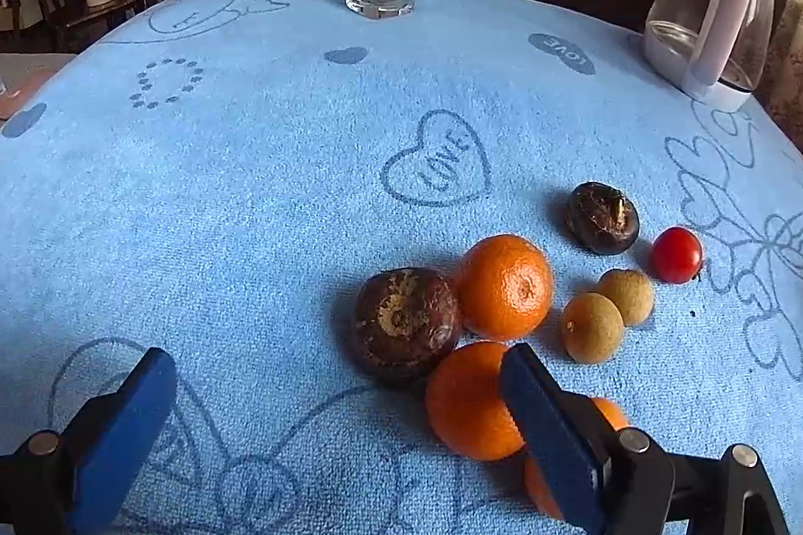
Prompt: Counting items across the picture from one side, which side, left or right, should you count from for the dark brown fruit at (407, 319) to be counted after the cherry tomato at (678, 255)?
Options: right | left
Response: right

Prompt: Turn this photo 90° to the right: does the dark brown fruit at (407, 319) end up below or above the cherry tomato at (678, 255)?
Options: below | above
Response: above

